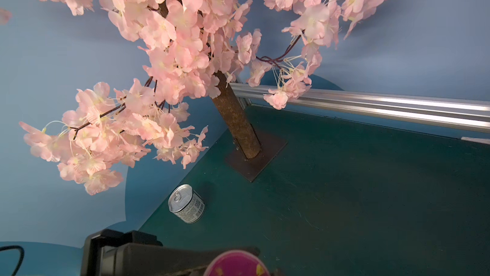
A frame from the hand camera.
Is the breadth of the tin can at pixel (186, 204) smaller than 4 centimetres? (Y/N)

N

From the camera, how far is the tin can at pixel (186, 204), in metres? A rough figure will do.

0.50

